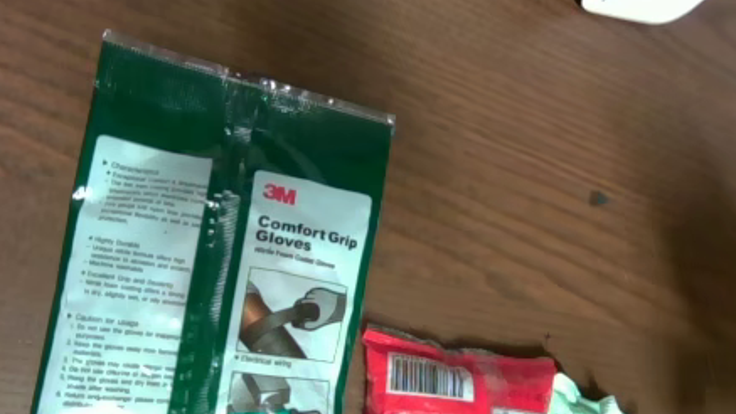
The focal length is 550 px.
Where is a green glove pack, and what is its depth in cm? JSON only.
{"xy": [231, 179], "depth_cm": 25.4}
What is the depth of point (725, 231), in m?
0.394
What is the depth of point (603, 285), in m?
0.348
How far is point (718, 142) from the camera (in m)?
0.401
